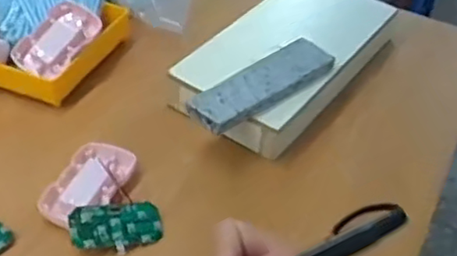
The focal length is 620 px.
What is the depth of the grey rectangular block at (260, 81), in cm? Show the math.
Edge pixels: (197, 120), (324, 50)
Physical size ≈ 13.9 cm
Size in the image = sqrt((324 - 197)^2 + (120 - 50)^2) = 145 px
Distance from the camera = focal length * physical size / size in the image = 620 * 13.9 / 145 = 59.4 cm
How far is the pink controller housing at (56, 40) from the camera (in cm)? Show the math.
Edge pixels: (25, 72), (88, 9)
Physical size ≈ 9.1 cm
Size in the image = sqrt((88 - 25)^2 + (72 - 9)^2) = 89 px
Distance from the camera = focal length * physical size / size in the image = 620 * 9.1 / 89 = 63.4 cm
